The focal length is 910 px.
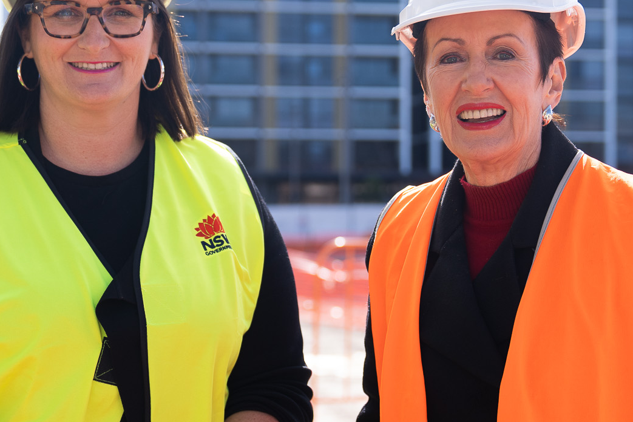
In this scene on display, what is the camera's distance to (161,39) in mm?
2252

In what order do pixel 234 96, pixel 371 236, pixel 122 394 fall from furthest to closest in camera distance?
pixel 234 96
pixel 371 236
pixel 122 394

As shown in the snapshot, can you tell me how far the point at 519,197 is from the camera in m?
1.95

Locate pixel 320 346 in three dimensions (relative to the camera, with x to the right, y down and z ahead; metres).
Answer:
(0.05, 1.78, 11.98)

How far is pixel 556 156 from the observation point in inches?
75.2

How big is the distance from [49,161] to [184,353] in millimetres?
541

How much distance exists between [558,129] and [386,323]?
0.58 m

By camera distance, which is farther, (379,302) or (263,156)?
(263,156)

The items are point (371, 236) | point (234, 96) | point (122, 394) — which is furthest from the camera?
point (234, 96)

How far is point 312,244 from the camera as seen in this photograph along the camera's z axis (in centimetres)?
3050

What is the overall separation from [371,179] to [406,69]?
23.9 feet

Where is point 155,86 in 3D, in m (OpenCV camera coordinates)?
(-0.38, -0.30, 2.24)

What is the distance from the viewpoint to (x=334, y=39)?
171ft

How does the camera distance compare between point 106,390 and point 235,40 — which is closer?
point 106,390

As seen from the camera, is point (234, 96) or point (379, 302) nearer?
point (379, 302)

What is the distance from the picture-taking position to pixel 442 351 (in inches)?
72.1

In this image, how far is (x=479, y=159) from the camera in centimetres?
194

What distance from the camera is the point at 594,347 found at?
5.53 ft

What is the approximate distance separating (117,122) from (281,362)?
652 millimetres

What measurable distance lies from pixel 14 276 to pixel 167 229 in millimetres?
312

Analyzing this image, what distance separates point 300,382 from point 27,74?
3.06 feet

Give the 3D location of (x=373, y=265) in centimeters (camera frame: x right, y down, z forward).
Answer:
(13, 13, 212)

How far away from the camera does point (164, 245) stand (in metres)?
1.90
